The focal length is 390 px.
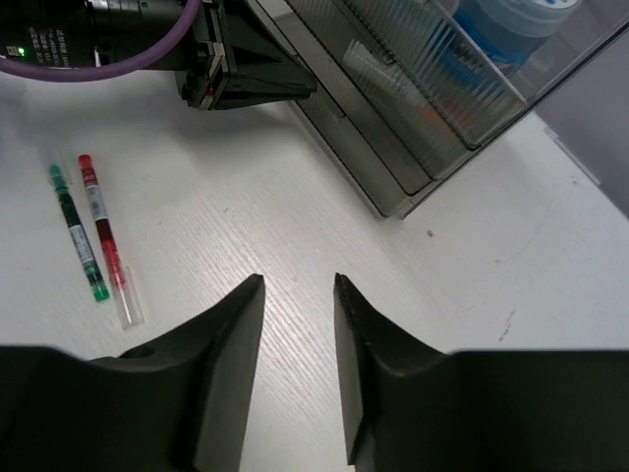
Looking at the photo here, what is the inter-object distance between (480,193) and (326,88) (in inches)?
7.36

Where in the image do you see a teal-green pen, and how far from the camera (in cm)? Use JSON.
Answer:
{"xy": [79, 231], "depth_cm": 28.2}

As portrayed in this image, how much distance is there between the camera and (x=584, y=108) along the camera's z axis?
427mm

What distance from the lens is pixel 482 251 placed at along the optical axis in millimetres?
369

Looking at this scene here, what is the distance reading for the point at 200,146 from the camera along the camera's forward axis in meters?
0.34

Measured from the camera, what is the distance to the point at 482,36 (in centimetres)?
23.8

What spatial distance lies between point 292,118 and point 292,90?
0.06m

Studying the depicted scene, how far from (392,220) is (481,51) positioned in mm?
162

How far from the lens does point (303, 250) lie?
0.33 m

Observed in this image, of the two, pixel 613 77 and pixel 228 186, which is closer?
pixel 228 186

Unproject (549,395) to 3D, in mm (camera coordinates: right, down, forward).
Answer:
(20, 13, 32)

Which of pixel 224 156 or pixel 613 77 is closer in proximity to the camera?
pixel 224 156

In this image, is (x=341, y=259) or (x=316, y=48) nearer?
(x=341, y=259)

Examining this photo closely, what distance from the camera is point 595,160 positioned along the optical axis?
1.453 ft

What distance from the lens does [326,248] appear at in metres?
0.33

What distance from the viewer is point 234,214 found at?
0.32m

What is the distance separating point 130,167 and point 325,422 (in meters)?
0.25

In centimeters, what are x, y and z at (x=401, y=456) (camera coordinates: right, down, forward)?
(1.3, 3.3, 5.8)
